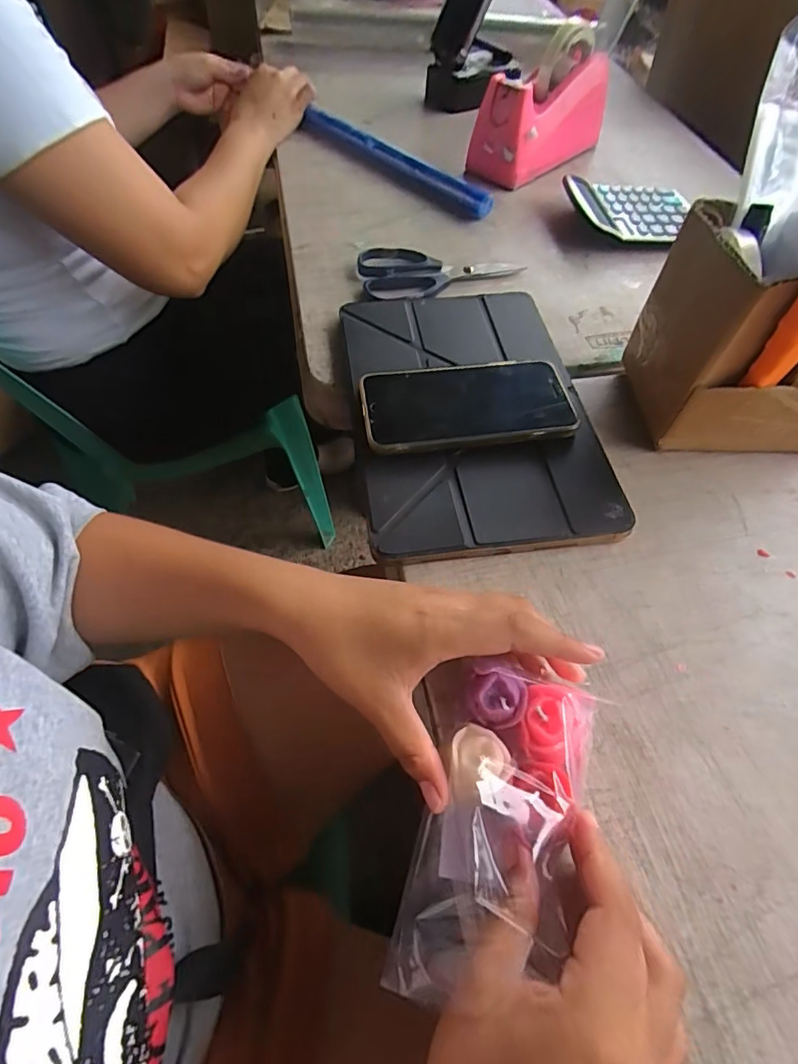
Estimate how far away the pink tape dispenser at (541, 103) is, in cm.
61.4
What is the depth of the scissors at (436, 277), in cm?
51.7
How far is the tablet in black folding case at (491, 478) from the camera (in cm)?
40.6
